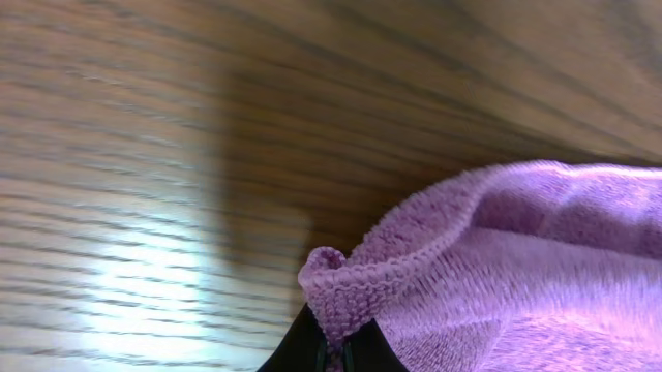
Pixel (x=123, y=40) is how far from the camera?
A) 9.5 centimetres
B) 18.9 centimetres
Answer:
A) 9.5 centimetres
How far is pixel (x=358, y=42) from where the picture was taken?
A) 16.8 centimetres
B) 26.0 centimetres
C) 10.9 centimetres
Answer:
C) 10.9 centimetres
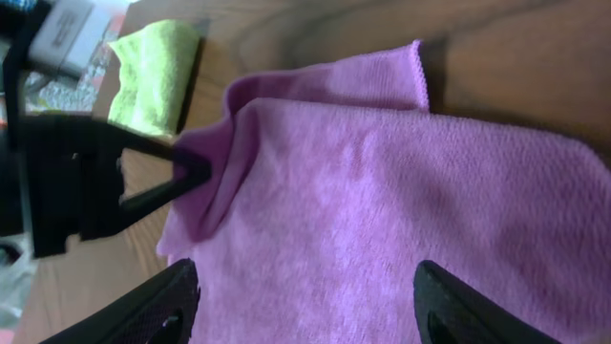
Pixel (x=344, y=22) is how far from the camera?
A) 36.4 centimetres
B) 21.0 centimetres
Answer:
B) 21.0 centimetres
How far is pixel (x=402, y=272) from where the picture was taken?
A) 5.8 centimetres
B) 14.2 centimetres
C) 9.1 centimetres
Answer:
B) 14.2 centimetres
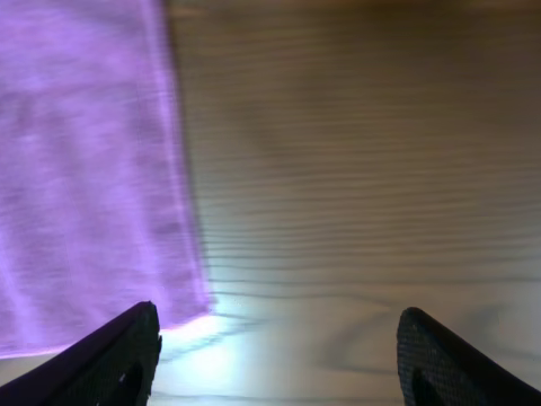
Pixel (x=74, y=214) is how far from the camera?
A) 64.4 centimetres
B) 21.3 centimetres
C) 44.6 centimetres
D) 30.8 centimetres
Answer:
B) 21.3 centimetres
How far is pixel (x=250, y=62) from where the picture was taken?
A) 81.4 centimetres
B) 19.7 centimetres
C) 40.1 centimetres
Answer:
B) 19.7 centimetres
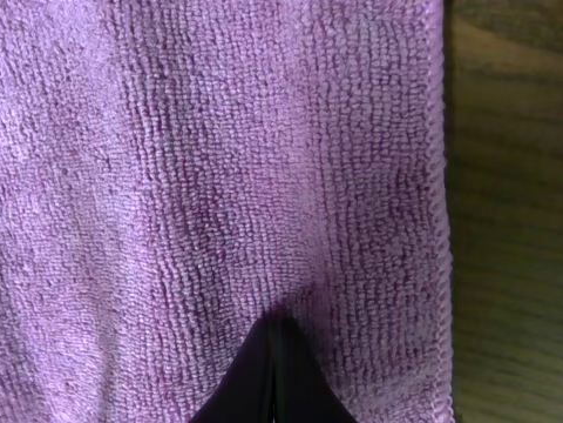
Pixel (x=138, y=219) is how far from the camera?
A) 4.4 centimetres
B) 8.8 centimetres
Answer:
B) 8.8 centimetres
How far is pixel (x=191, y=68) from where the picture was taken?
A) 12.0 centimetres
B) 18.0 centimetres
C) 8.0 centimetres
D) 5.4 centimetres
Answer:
C) 8.0 centimetres
